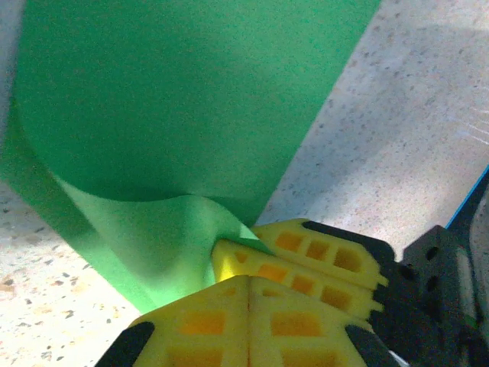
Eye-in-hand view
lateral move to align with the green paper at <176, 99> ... Left: 2.1 centimeters.
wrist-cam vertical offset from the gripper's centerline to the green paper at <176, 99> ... Up: 5.5 centimeters.
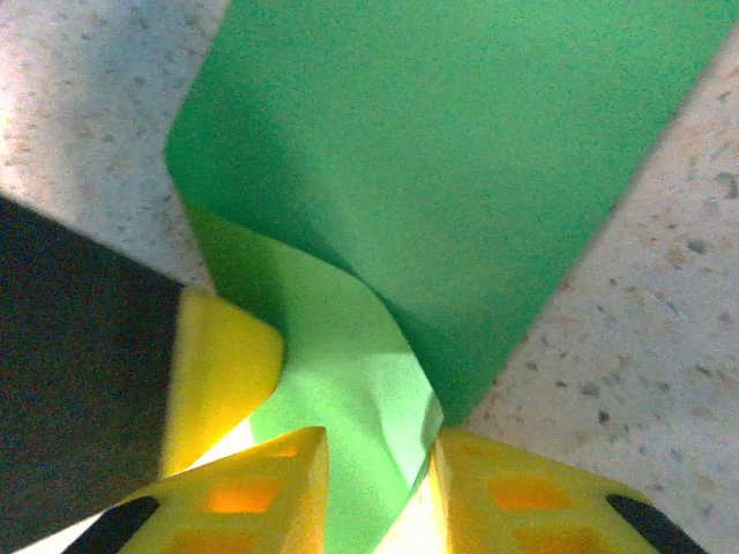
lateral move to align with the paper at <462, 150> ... Right: 1.7 centimeters.
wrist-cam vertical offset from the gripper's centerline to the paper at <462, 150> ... Up: 5.6 centimeters.
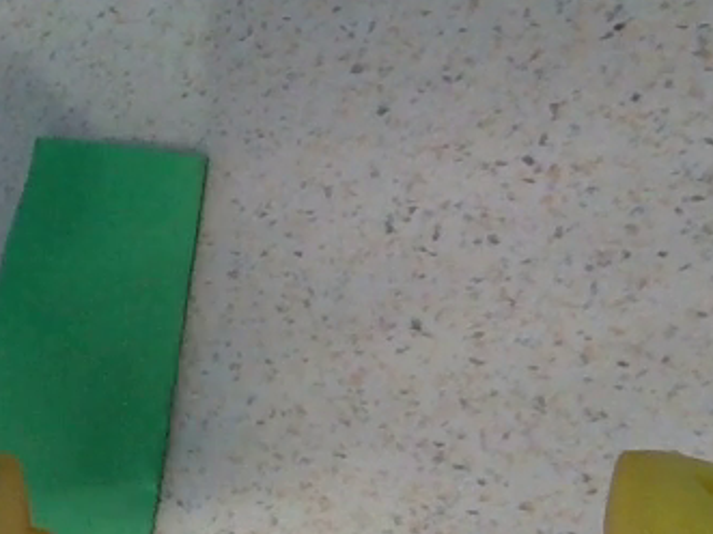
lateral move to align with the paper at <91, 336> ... Left: 8.5 centimeters.
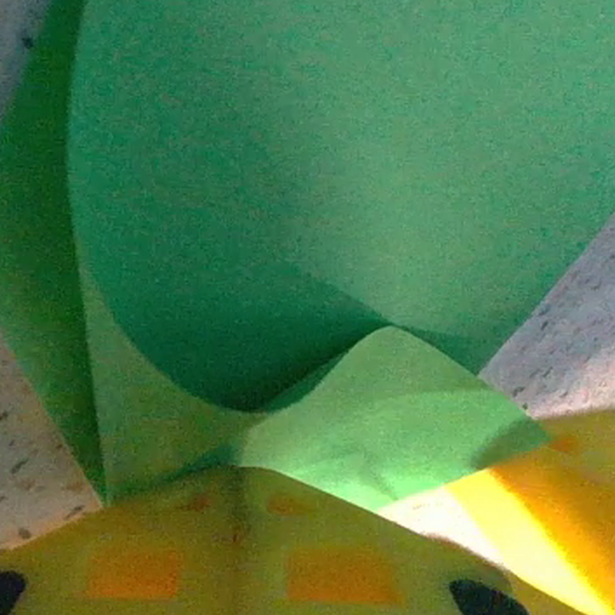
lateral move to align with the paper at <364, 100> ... Right: 1.2 centimeters.
